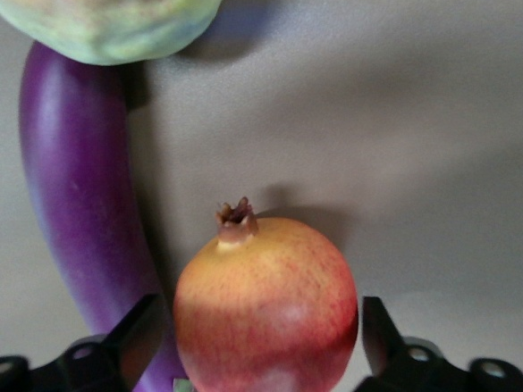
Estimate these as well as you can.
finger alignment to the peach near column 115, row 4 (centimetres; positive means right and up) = [-3.2, 11.2]
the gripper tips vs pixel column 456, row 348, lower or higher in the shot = higher
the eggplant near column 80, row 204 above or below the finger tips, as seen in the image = above
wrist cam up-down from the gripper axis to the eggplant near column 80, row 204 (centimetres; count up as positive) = 5.2
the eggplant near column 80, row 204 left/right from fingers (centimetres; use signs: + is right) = -7.4
